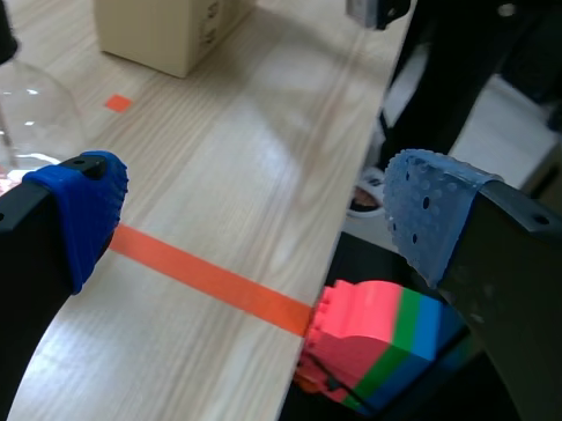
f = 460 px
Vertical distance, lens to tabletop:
25.0 cm
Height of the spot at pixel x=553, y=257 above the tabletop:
19.0 cm
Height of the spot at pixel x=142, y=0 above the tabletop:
6.8 cm
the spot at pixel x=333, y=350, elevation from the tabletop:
1.7 cm
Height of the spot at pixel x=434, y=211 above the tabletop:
17.1 cm
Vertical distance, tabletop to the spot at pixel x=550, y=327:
18.0 cm
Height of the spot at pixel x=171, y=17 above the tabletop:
6.0 cm
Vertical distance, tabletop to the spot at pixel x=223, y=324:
0.0 cm
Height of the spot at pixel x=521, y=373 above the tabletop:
16.8 cm
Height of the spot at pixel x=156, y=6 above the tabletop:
6.6 cm
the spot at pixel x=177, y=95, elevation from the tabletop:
0.0 cm
